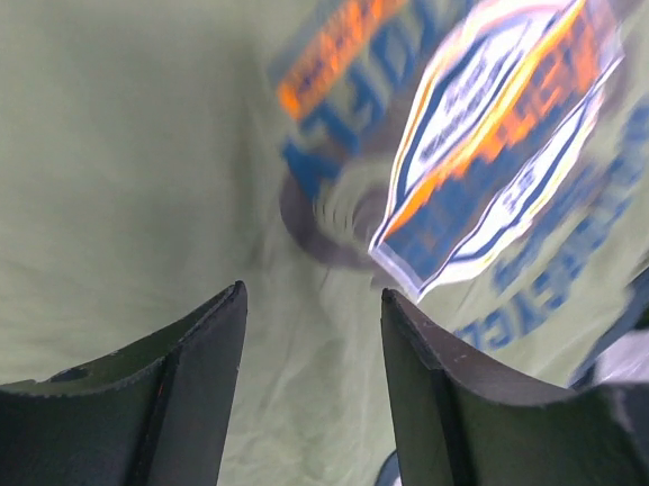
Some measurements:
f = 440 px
Input: Estimate how far from the lens the spot at pixel x=456, y=303 is.
Output: 0.273 m
Input: I want to know how far the spot at pixel x=628, y=92 is from the spot at pixel x=496, y=131.
Output: 0.116 m
Input: Given 0.6 m, is the spot at pixel x=474, y=304 nearer the camera than that? Yes or no?
Output: Yes
Input: How far into the scene is the spot at pixel x=504, y=413, counting from the camera?
Output: 0.045 m
